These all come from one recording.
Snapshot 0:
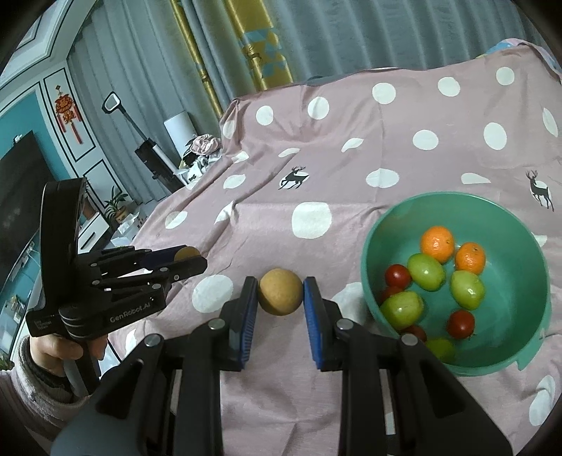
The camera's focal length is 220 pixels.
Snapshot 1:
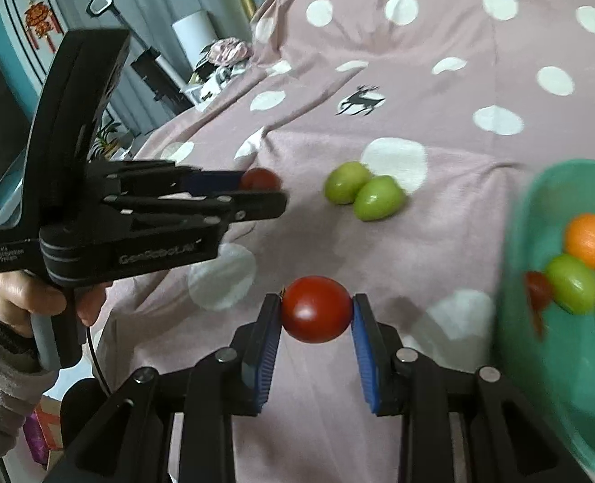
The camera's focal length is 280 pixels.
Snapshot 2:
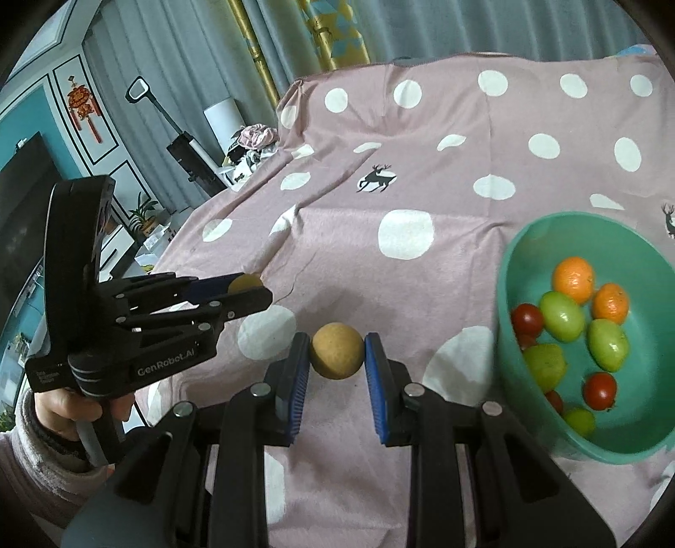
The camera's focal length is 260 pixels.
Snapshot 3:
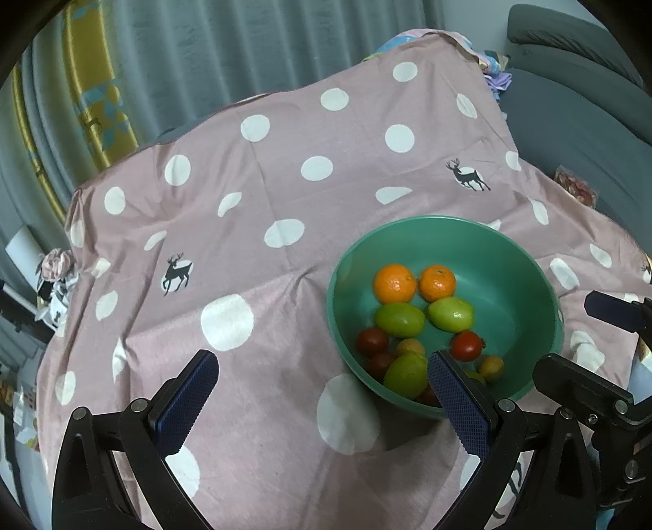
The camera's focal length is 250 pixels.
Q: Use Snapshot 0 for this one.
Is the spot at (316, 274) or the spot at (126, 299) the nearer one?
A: spot at (126, 299)
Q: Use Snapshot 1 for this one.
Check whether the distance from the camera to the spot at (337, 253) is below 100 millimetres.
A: no
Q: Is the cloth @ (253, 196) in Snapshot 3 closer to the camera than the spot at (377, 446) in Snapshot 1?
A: no
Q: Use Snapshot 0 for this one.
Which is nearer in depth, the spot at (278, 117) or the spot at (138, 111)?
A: spot at (278, 117)
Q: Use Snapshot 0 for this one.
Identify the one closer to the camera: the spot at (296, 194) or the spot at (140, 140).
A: spot at (296, 194)
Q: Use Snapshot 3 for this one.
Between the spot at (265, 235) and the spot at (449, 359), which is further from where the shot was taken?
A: spot at (265, 235)
